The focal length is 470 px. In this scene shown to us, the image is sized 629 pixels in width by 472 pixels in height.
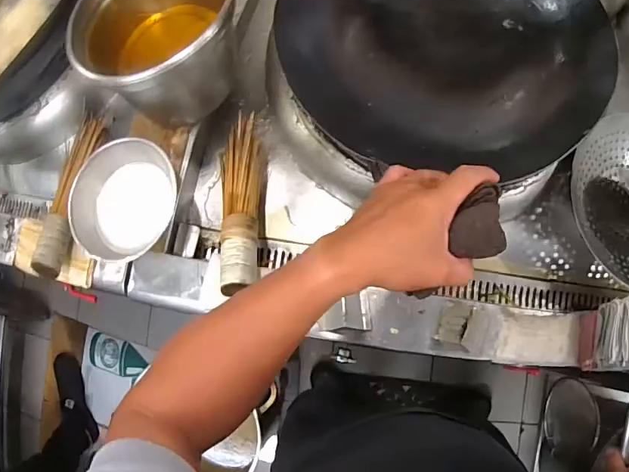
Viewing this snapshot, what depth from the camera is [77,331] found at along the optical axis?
151.8 cm

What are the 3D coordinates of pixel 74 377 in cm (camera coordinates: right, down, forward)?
(-90.5, 48.7, 148.4)

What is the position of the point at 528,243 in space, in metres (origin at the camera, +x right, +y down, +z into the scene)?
(0.326, 0.011, 0.662)

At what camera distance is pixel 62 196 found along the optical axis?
677mm

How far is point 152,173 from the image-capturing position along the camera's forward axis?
650mm

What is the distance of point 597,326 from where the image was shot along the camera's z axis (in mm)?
532

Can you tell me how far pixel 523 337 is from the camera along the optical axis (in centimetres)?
57.7

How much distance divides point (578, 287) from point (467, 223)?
16.39 inches

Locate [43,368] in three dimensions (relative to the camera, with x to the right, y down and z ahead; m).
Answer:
(-1.062, 0.472, 1.498)

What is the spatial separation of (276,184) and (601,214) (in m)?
0.500

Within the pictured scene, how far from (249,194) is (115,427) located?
15.31 inches

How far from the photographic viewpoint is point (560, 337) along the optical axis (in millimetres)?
569

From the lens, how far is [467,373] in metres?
1.338

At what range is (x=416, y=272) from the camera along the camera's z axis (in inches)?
13.66

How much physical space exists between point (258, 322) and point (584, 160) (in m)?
0.524

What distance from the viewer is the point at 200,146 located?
0.740 m
